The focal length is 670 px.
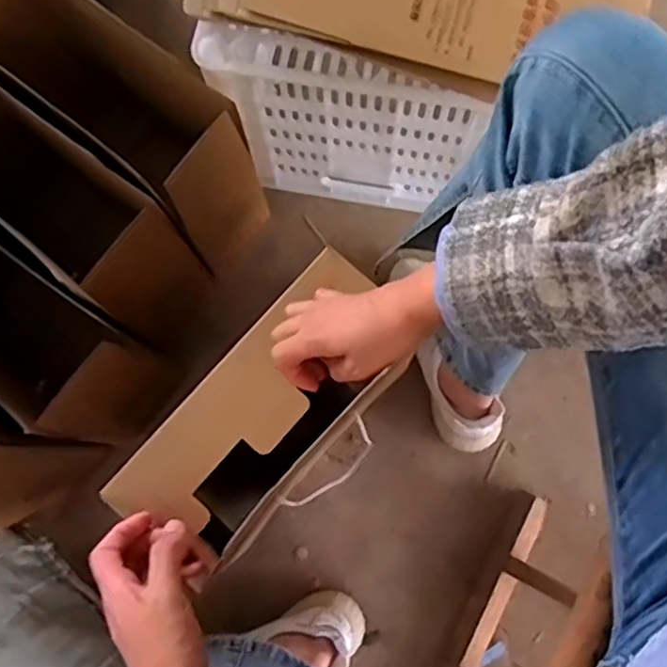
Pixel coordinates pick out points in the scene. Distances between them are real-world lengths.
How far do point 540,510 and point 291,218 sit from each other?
0.495 m

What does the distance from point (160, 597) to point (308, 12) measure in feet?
1.675

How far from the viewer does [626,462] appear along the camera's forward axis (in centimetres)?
46.1

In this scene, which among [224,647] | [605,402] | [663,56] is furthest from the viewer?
[224,647]

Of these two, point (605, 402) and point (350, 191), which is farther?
point (350, 191)

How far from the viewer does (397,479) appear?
858 millimetres

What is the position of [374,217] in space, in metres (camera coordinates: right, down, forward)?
(0.057, -0.160, 0.930)

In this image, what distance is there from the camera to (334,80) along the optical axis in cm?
66.0

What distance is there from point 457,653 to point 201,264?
22.21 inches

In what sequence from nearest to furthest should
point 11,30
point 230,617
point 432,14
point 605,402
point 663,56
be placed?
1. point 663,56
2. point 605,402
3. point 432,14
4. point 11,30
5. point 230,617

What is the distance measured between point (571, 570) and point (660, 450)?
447mm

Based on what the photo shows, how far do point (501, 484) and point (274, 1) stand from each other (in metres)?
0.613

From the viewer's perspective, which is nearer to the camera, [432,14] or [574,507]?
[432,14]

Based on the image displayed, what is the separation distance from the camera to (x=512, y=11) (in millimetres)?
624

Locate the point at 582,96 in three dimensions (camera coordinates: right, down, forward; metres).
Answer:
(0.148, -0.141, 0.399)

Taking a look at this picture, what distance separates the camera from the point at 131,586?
44.9cm

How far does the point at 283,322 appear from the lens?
0.556 meters

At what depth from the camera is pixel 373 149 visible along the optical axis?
789 millimetres

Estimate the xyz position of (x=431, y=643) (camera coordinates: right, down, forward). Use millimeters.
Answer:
(121, 384, 828)

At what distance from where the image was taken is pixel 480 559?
2.766 feet

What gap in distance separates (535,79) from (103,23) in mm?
449

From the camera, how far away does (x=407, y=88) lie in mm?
656

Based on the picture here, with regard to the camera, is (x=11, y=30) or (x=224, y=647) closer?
(x=224, y=647)
